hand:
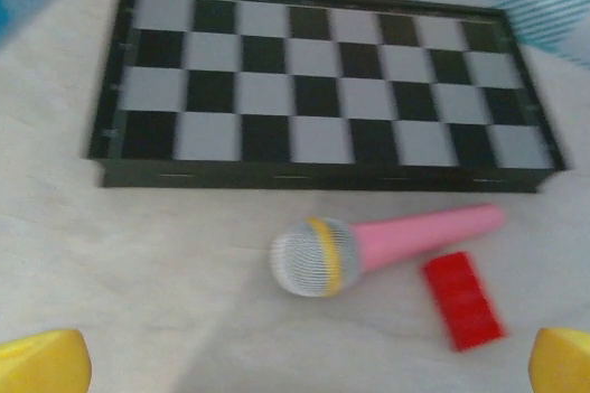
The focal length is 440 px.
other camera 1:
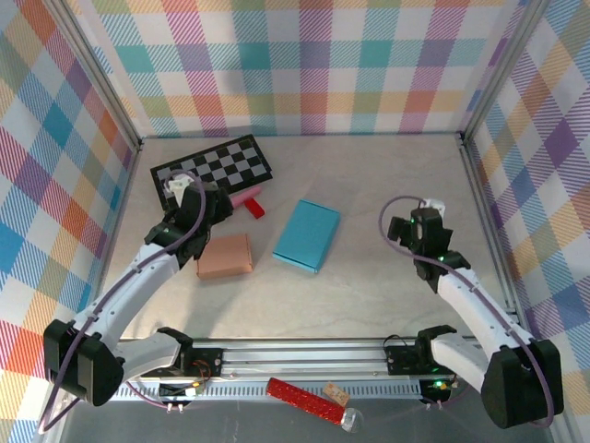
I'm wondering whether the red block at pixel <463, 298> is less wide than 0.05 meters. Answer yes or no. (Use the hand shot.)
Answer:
Yes
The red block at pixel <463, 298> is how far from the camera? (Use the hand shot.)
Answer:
Roughly 0.298 meters from the viewpoint.
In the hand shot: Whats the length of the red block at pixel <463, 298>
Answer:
Somewhere around 0.063 meters.
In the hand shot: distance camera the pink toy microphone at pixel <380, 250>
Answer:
The depth is 0.291 meters.
